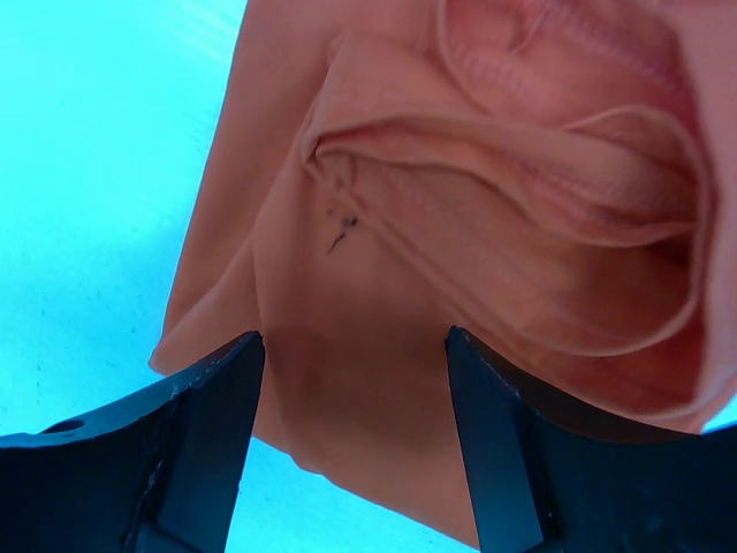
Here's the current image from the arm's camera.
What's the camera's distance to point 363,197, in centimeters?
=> I'd estimate 14.9 cm.
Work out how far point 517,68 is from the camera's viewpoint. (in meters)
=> Around 0.134 m.
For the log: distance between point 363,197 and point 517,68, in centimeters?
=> 6.0 cm
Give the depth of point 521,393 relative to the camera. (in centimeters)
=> The camera is 8.9 cm from point 521,393.
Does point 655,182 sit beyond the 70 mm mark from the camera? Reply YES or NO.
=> YES
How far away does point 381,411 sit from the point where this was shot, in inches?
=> It's roughly 6.6 in from the lens.
